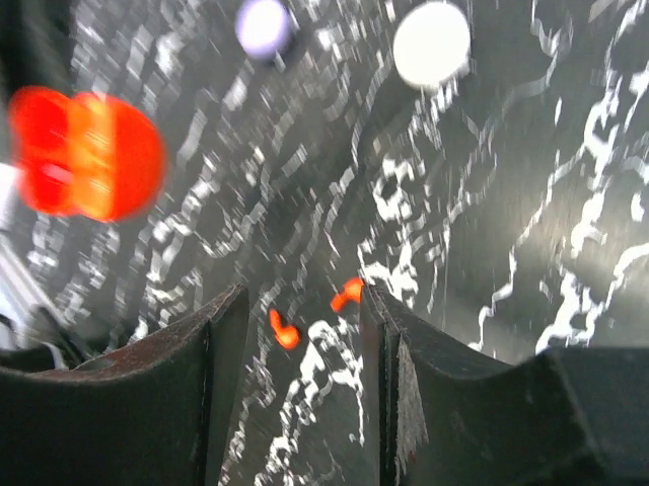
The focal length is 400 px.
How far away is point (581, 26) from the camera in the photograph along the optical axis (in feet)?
0.747

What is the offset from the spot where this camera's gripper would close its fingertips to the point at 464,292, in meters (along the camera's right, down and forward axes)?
(0.097, 0.012, 0.105)

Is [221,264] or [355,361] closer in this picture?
[355,361]

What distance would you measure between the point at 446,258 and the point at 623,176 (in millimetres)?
105

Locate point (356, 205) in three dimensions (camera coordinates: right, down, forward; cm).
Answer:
(2.3, -3.1, 29.8)

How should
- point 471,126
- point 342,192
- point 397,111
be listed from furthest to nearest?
point 342,192 → point 397,111 → point 471,126

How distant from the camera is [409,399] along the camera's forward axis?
74 mm

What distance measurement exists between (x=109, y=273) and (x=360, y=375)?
33.4cm

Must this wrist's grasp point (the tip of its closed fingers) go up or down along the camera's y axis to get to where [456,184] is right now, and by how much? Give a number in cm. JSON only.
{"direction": "up", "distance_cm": 5.7}

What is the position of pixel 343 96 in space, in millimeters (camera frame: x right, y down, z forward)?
(14, -116, 308)

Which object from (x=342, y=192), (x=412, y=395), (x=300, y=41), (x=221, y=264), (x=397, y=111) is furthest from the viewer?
(x=221, y=264)

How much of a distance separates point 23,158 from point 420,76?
0.228 m

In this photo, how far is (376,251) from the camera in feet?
0.944

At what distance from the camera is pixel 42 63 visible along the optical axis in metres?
0.178

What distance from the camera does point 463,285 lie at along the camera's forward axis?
0.836 feet

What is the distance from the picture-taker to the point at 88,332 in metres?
0.481

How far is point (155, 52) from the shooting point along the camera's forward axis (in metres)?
0.436

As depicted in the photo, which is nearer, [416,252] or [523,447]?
[523,447]

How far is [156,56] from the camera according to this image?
435 mm

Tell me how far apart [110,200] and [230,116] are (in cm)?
23.8

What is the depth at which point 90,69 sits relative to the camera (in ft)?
1.666

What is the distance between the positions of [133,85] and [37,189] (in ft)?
1.188

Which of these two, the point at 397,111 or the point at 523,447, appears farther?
the point at 397,111

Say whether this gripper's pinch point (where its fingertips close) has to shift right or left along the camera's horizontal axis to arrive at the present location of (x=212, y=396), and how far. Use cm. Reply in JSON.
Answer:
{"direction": "left", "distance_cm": 1.9}

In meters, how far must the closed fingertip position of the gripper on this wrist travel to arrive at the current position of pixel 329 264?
0.159

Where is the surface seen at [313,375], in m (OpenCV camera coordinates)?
(-0.009, 0.100, 0.310)

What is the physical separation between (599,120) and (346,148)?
16.1 centimetres
